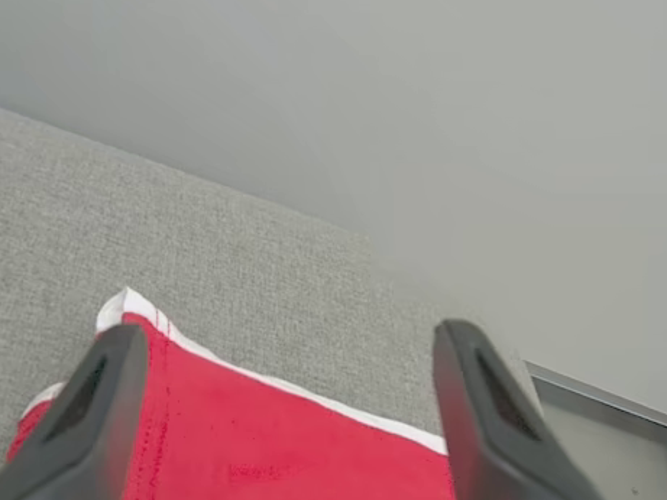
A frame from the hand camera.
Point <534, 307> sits 77.6 cm from the camera.
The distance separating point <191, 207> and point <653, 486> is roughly 80.5 cm.
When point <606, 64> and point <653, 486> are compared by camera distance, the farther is point <653, 486>.
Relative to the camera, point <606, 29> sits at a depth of 55.3 cm.
